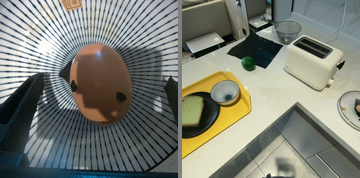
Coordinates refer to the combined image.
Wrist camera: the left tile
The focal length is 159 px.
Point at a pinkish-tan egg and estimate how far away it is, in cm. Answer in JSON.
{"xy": [100, 84], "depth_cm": 9.7}
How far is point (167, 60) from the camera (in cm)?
13.0
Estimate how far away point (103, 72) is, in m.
0.098
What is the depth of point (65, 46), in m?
0.130
